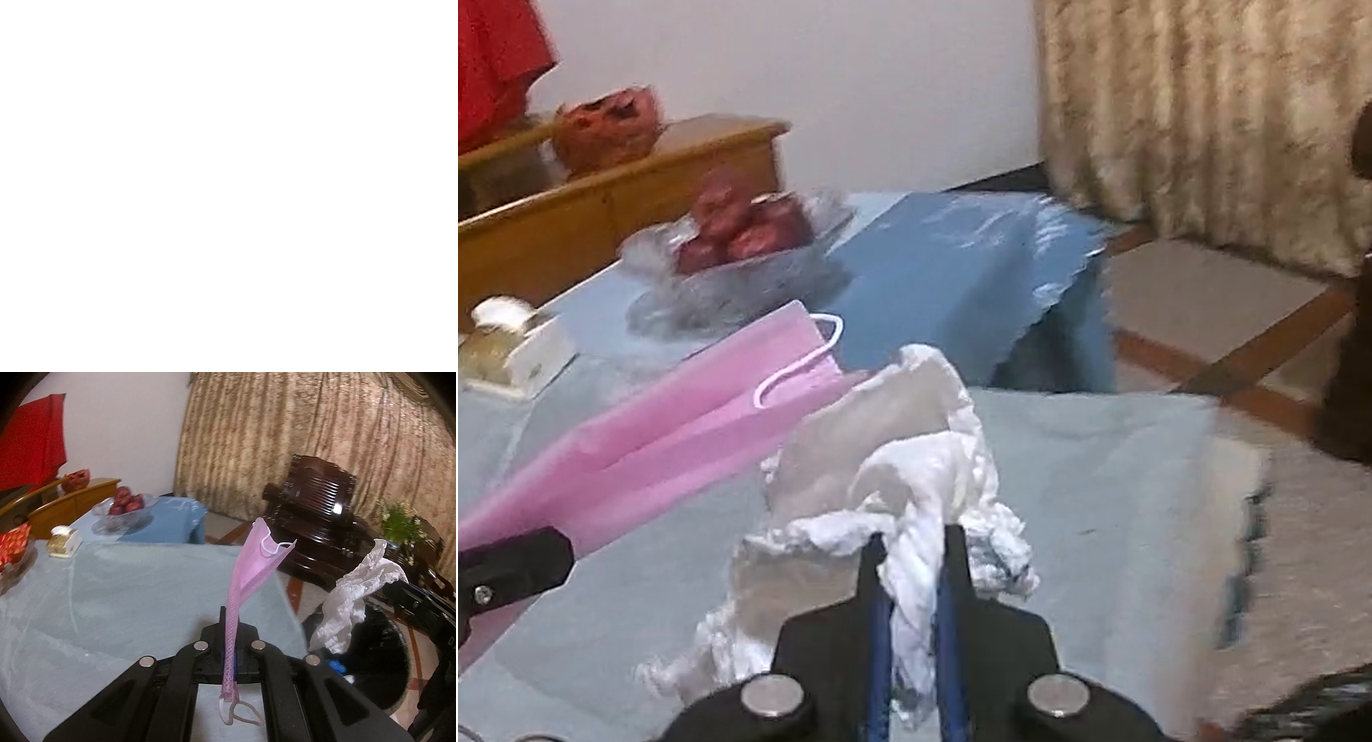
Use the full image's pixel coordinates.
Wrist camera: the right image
The z-distance from the camera to pixel (619, 307) is 884 millimetres.
Between pixel (514, 173) and pixel (1133, 256), the nearer to the camera turns out to be pixel (514, 173).
Of the pair pixel (718, 560) and pixel (1026, 218), the one farther out is pixel (1026, 218).
The range from the camera to pixel (491, 40) is 1165 millimetres.
Pixel (874, 337) has a depth from the camera of 725 millimetres.
Measured in 3D, the distance from pixel (718, 560) to pixel (1133, 256) is 1926 millimetres.
